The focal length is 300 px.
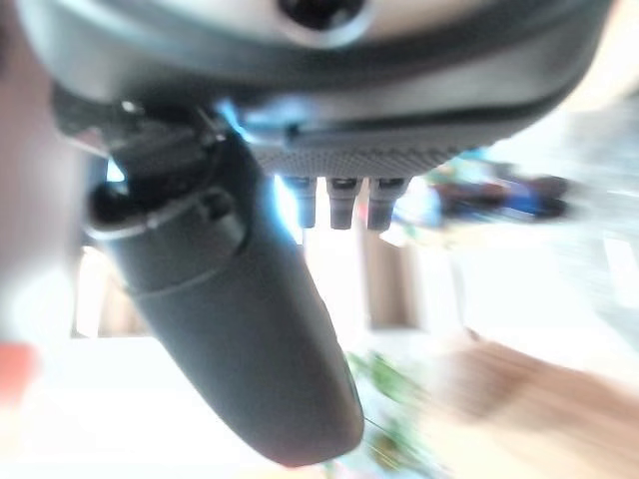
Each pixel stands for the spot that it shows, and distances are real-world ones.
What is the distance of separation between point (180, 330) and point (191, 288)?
0.42 inches

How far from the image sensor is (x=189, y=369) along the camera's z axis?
0.066 metres

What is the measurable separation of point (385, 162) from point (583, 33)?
0.040m

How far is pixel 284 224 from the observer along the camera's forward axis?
0.207 feet

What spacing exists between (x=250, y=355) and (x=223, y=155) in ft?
0.140

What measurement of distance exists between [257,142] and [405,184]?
80 millimetres

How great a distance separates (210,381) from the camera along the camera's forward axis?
68 mm

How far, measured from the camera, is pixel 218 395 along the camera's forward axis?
0.234 feet

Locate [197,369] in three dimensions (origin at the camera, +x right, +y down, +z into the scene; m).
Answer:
(-0.027, 0.027, 0.066)

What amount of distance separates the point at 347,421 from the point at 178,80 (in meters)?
0.096

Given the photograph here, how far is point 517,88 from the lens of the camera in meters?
0.049

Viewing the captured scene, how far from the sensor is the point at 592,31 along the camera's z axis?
0.042 meters

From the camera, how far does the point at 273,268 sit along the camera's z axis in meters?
0.060

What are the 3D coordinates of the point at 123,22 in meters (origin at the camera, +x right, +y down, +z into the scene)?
(-0.024, -0.028, 0.037)

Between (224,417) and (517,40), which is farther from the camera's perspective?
(224,417)

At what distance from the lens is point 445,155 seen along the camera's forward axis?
7.0 centimetres

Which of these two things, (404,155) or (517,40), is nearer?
(517,40)

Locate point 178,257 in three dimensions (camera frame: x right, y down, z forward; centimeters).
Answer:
(-2.5, 0.2, 5.3)

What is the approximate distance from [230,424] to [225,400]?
0.44 inches

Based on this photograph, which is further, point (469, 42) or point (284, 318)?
point (284, 318)

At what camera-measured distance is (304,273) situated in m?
0.068
